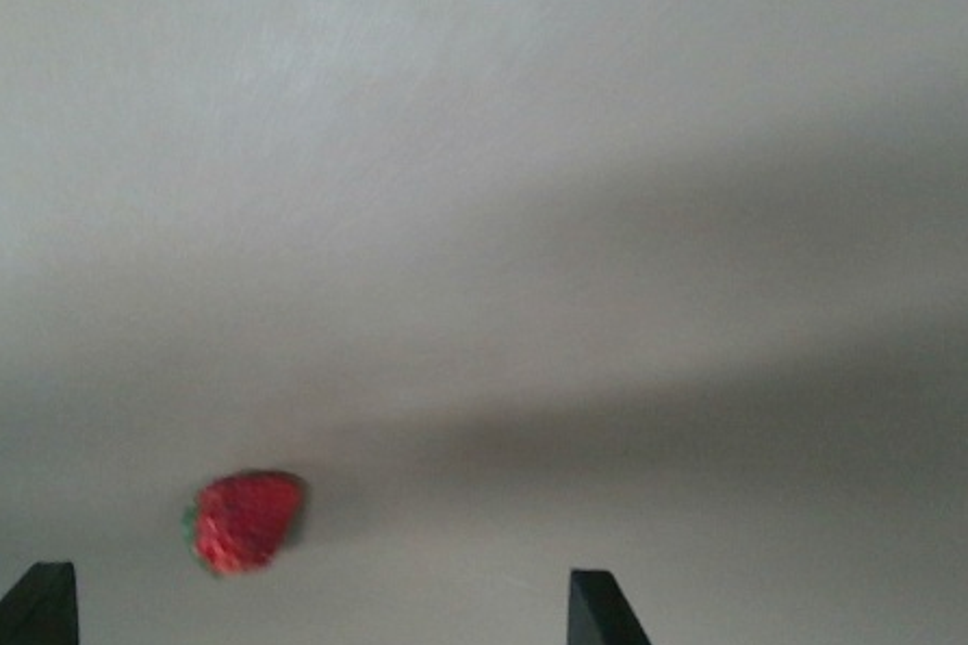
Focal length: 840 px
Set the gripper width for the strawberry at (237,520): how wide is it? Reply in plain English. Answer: Around 3.6 centimeters, I'd say.
